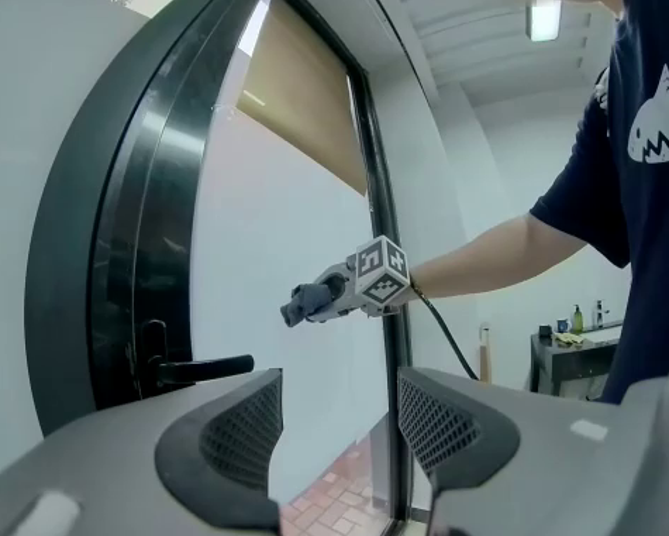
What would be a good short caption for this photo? Gripper by an open doorway
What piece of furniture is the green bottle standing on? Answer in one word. Table
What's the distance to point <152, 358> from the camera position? I'd estimate 194mm.
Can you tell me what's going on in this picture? A person in a dark T-shirt reaches out an arm with a device and a patterned marker cube at the hand, near a black-framed door, seen from between two gripper jaws.
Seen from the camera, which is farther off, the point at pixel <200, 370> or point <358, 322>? The farther one is point <358, 322>.
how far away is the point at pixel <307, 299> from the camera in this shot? About 363mm from the camera.
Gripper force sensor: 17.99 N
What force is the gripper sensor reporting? 17.99 N
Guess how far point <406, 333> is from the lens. I'd say 827mm.
